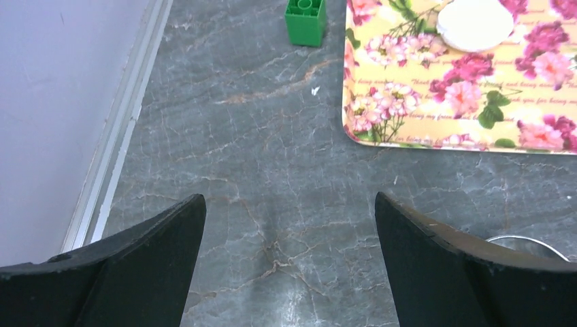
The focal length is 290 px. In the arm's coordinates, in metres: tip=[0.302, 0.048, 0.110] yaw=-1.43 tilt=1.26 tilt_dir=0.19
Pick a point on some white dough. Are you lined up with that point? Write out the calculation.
White dough: pixel (475, 24)
Where the gripper would land if it went straight down: (309, 230)
Gap right in the image ≈ 0.159 m
Gap up in the image ≈ 0.176 m
Image right, in the arm's axes = (cos(yaw), sin(yaw)) = (cos(-1.43), sin(-1.43)) = (0.140, -0.990)
Image up, in the arm's axes = (-sin(yaw), cos(yaw)) = (0.990, 0.140)
Move = gap right · image right + gap up · image up = 0.159 · (0.140, -0.990) + 0.176 · (0.990, 0.140) = (0.196, -0.133) m
Target = tip + move = (0.302, 0.048) + (0.196, -0.133) = (0.498, -0.085) m
Length of the move = √(0.196² + (-0.133)²) = 0.237 m
Lined up (within 0.02 m)? 0.237 ≥ 0.02, so no
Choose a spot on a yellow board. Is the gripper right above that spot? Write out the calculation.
Yellow board: pixel (433, 97)
Where the gripper would land if it went straight down: (309, 230)
Gap right in the image ≈ 0.115 m
Gap up in the image ≈ 0.113 m
Image right, in the arm's axes = (cos(yaw), sin(yaw)) = (cos(-1.43), sin(-1.43)) = (0.140, -0.990)
Image up, in the arm's axes = (-sin(yaw), cos(yaw)) = (0.990, 0.140)
Move = gap right · image right + gap up · image up = 0.115 · (0.140, -0.990) + 0.113 · (0.990, 0.140) = (0.128, -0.098) m
Target = tip + move = (0.302, 0.048) + (0.128, -0.098) = (0.430, -0.050) m
Length of the move = √(0.128² + (-0.098)²) = 0.161 m
Lined up (within 0.02 m)? 0.161 ≥ 0.02, so no
